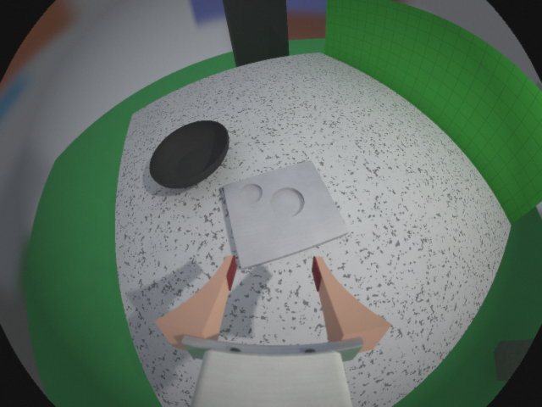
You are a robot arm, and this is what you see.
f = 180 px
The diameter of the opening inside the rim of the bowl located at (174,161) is 133 millimetres.
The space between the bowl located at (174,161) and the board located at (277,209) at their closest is 22 millimetres.
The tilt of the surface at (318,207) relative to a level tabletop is 0 deg.
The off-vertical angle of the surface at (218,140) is 50 deg.
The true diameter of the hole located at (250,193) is 31 millimetres.
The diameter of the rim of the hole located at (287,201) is 42 millimetres.
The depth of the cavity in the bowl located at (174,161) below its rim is 36 millimetres.
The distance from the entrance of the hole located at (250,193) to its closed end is 5 millimetres.
